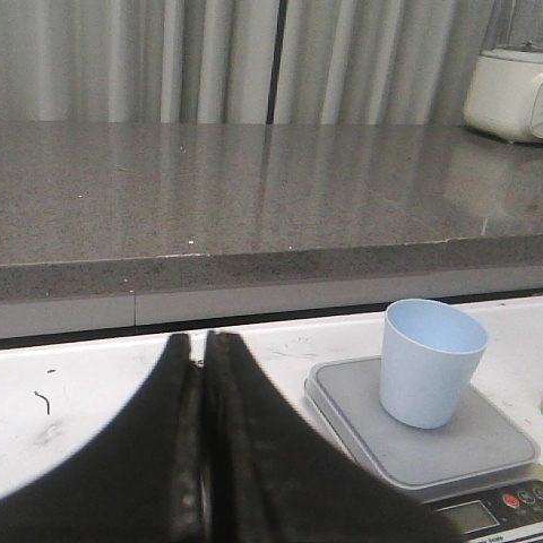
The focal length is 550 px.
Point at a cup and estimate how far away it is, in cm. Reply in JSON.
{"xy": [441, 359], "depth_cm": 40.6}
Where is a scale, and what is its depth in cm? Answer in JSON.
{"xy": [472, 468], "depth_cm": 41.5}
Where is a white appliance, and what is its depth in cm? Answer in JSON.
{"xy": [517, 101], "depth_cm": 112.5}
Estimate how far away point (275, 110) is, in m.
1.230
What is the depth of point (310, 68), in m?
1.218
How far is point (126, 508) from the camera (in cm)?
5.9
